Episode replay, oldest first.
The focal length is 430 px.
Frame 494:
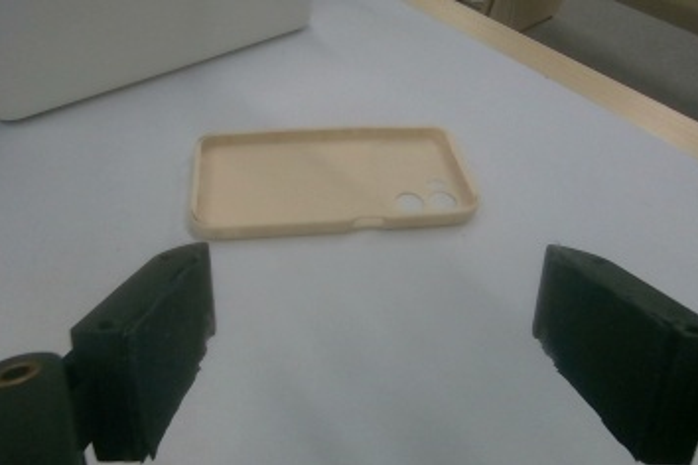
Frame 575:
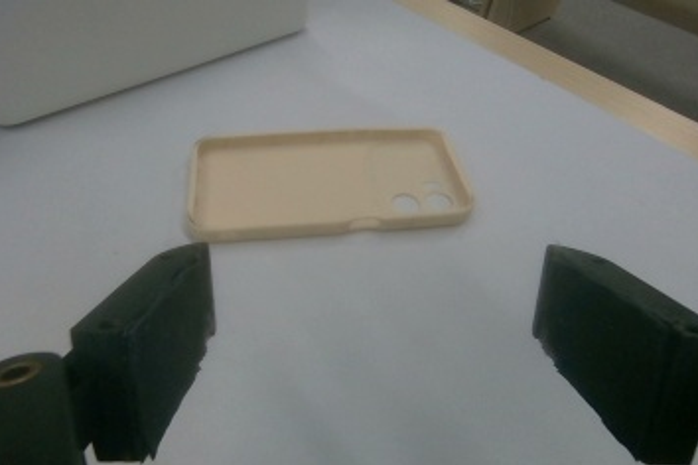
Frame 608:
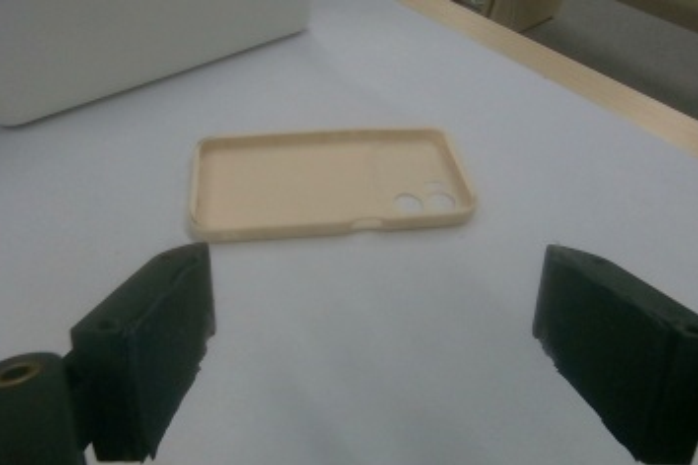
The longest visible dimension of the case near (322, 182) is 169 millimetres.
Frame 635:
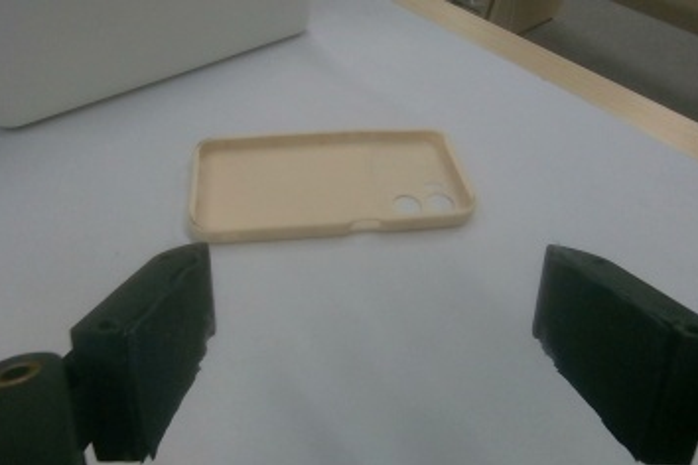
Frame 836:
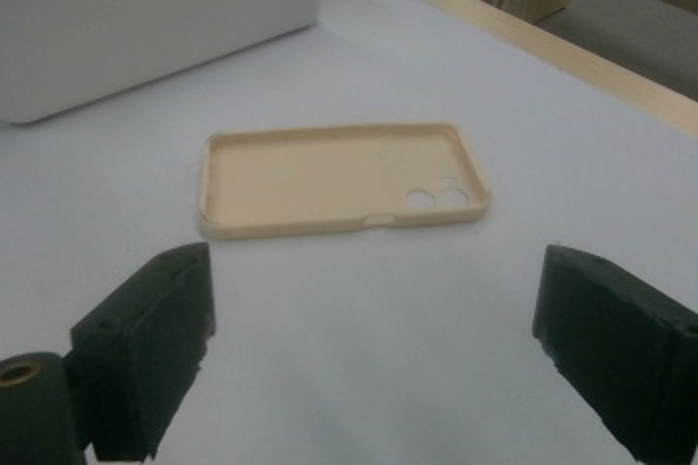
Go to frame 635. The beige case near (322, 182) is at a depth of 271 millimetres.
